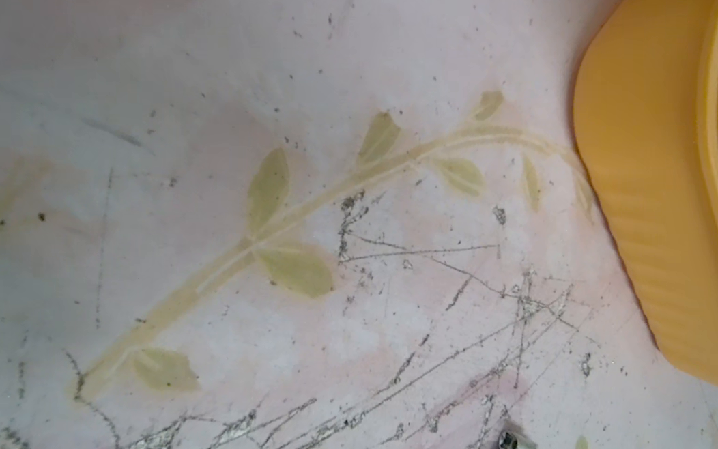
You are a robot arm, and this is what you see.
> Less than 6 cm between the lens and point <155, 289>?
No
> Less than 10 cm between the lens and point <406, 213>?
No
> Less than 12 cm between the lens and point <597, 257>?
No
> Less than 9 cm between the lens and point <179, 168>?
No
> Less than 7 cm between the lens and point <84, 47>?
No
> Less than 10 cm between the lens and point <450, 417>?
No
